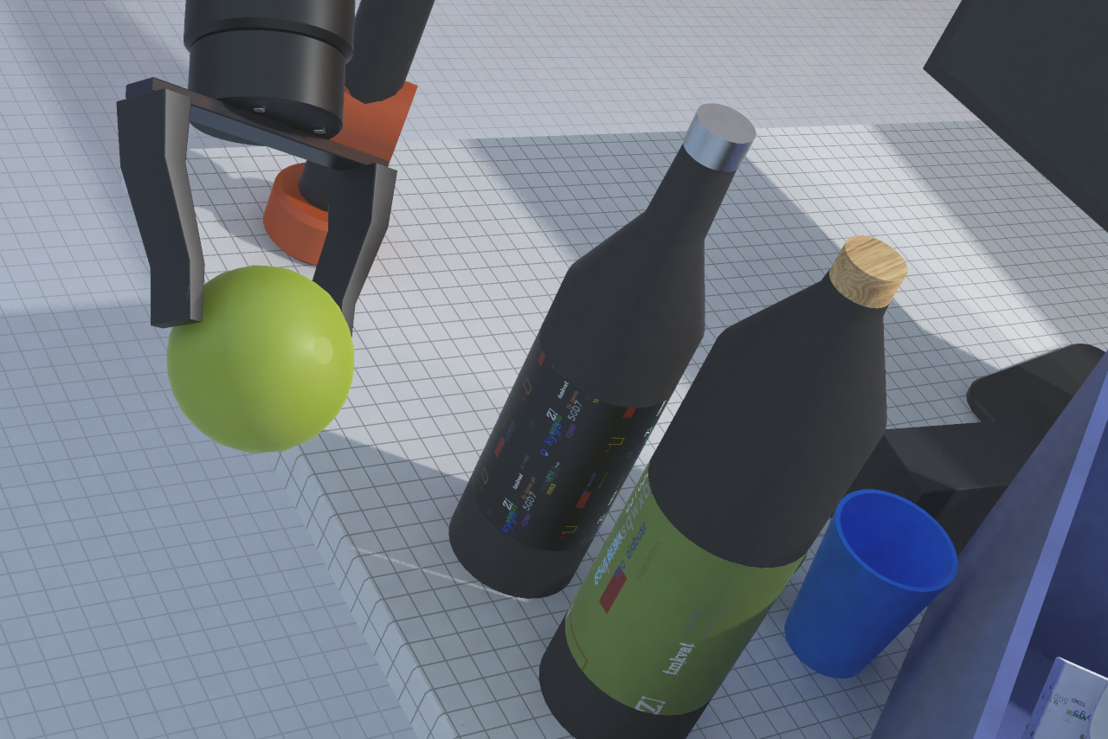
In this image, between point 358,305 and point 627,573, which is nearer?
point 627,573

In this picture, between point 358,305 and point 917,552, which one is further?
point 358,305

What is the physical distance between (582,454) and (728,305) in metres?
0.371

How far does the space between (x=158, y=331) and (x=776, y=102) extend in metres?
1.184

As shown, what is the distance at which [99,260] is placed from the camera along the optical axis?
6.883 feet

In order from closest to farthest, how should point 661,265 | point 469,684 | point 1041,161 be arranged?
point 661,265
point 469,684
point 1041,161

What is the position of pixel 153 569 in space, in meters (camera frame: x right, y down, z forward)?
(-0.376, 0.188, 1.809)

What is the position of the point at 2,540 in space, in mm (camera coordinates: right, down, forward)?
(-507, 157, 1772)

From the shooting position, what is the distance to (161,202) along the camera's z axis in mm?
744

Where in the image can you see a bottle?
(598, 376)

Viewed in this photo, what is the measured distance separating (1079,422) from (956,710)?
0.707 ft

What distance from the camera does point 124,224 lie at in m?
2.156

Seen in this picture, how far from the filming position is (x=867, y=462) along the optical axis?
1167 millimetres

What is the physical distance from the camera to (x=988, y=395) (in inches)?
52.86

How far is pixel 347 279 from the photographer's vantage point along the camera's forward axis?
81.3cm

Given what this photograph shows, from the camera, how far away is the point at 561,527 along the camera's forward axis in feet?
3.346

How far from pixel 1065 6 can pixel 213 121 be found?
2.402 feet

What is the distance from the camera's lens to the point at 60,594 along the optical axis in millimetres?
1749
